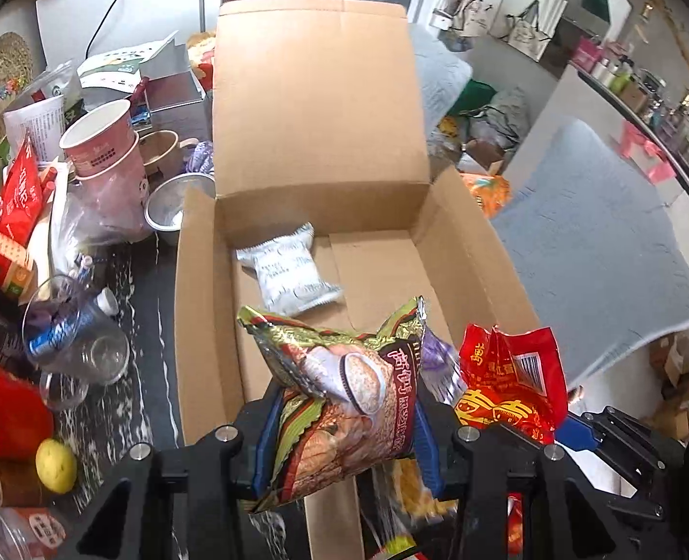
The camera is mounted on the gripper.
### How far into the scene is the dark marble table at x=117, y=417, counting from the camera, in cm?
21.9

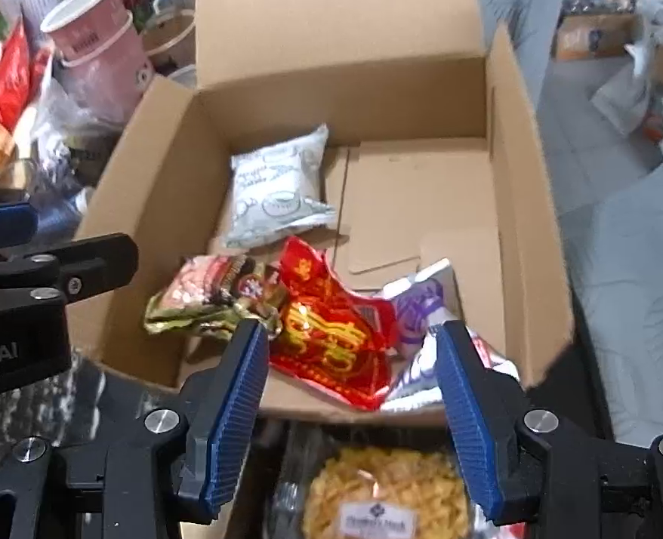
### How far into the scene is point x=330, y=208, counting from the camera, in cm?
32.7

